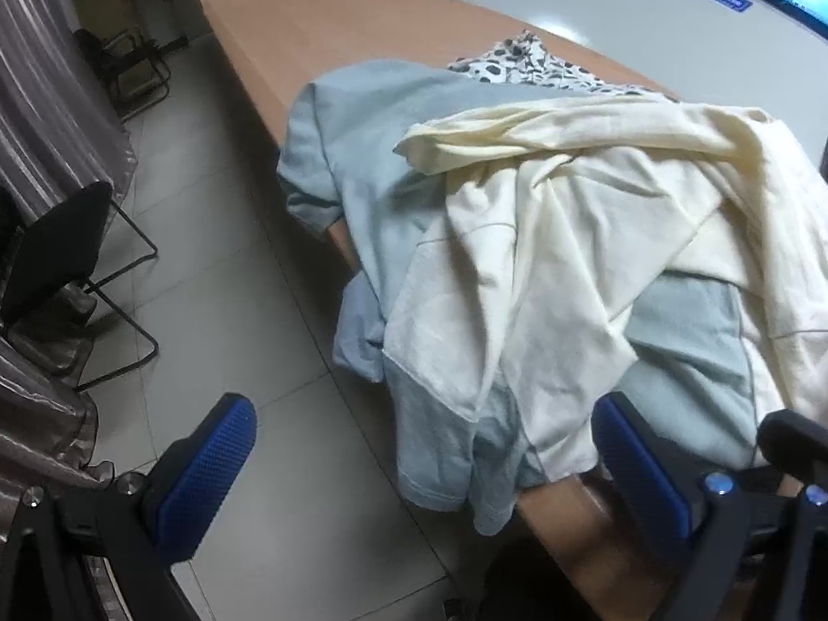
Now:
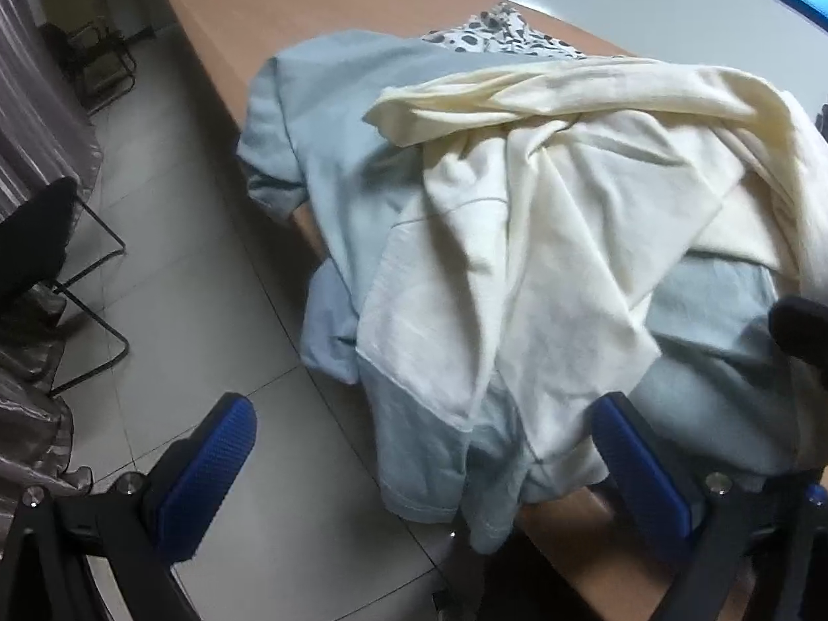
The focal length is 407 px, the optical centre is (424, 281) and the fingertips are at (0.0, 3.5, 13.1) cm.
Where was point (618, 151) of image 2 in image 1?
[609, 183]
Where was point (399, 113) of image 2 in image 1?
[425, 147]
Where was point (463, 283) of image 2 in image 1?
[474, 295]
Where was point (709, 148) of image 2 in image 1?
[690, 180]
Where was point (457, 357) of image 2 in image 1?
[467, 358]
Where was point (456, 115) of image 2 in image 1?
[475, 148]
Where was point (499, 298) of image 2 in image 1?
[505, 308]
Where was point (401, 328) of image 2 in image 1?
[422, 332]
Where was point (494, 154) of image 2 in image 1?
[506, 183]
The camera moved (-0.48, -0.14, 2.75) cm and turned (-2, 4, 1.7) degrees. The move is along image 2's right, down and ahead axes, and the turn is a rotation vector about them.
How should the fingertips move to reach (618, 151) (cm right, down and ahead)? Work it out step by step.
Same point in image 1: (609, 183)
Lens distortion: too large to triangulate
Depth ≈ 12.9 cm
Right of the camera ≈ 6.9 cm
Down from the camera ≈ -4.7 cm
Offset = (right, down, depth) - fingertips = (6.9, -4.7, 12.9) - (0.0, 3.5, 13.1) = (6.9, -8.2, -0.2) cm
Between the fingers? no
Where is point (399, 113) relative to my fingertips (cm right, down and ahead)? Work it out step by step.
Same point in image 1: (425, 147)
Lens distortion: too large to triangulate
Depth ≈ 17.3 cm
Right of the camera ≈ -1.1 cm
Down from the camera ≈ -7.6 cm
Offset = (right, down, depth) - fingertips = (-1.1, -7.6, 17.3) - (0.0, 3.5, 13.1) = (-1.1, -11.1, 4.2) cm
Between the fingers? no
